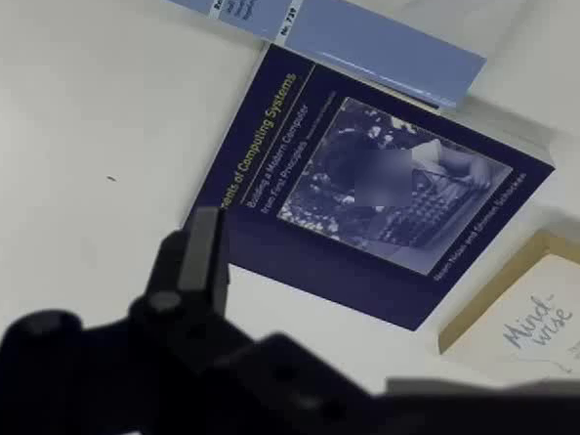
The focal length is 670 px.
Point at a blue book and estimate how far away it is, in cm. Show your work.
Position in the image: (368, 194)
Edge pixels: (222, 142), (486, 246)
Apparent size = sqrt((486 - 222)^2 + (246 - 142)^2) = 284 px
Real size: about 22.6 cm
Depth = focal length * real size / apparent size = 670 * 22.6 / 284 = 53.3 cm
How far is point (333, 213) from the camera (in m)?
0.532
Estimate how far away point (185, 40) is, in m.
0.473
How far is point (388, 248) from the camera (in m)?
0.548
